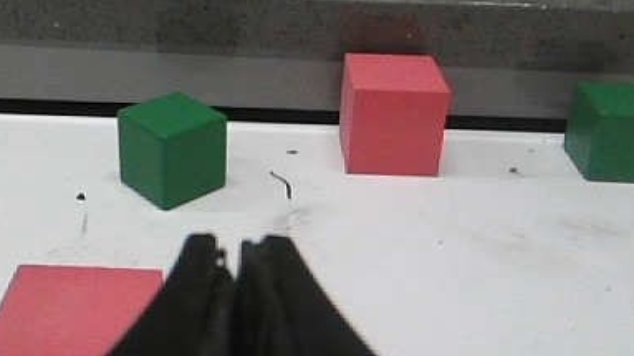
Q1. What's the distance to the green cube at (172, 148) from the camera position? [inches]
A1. 18.3 in

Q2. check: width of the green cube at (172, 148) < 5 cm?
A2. no

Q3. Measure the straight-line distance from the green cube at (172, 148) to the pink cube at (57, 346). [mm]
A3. 189 mm

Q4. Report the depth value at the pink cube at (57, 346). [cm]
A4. 28.7 cm

